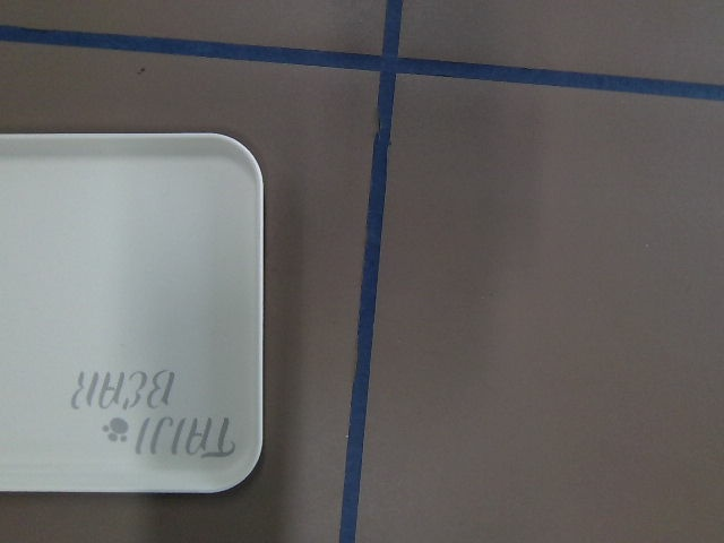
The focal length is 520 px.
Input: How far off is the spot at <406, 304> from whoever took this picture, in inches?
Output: It's roughly 13.5 inches from the lens.
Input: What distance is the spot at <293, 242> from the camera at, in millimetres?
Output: I'd estimate 341 millimetres.
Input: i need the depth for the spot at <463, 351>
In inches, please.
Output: The camera is 13.5 inches from the spot at <463, 351>.
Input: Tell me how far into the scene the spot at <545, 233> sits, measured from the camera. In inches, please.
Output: 13.5 inches, roughly.
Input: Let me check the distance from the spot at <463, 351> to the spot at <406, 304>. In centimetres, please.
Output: Around 4.8 centimetres, point to point.
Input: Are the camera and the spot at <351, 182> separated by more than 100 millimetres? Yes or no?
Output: yes
